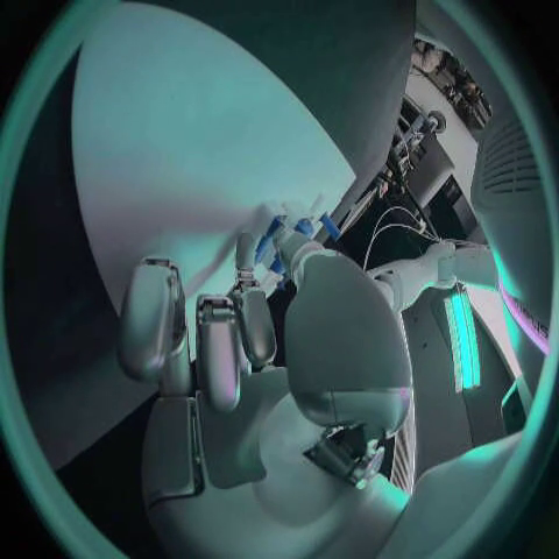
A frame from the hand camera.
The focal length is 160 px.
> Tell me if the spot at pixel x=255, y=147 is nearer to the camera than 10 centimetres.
Yes.
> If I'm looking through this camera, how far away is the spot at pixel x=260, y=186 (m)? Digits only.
0.102
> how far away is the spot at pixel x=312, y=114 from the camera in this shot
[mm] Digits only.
83
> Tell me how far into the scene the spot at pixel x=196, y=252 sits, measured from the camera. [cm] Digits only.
9.7
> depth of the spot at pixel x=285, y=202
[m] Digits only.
0.143
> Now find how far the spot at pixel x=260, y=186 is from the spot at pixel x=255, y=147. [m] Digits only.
0.028
